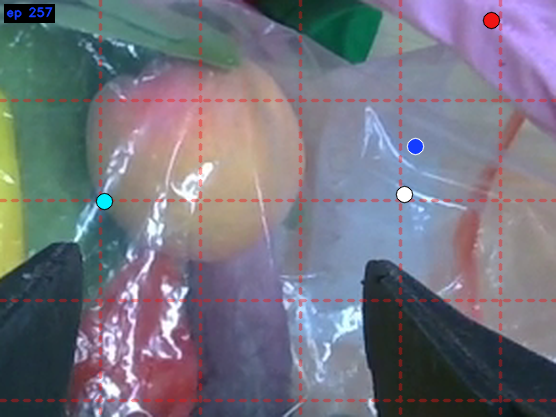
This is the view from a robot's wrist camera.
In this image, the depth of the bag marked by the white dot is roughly 23.2 cm.
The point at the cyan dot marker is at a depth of 21.0 cm.
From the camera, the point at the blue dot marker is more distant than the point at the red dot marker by 4.8 cm.
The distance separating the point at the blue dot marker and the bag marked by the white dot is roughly 1.5 cm.
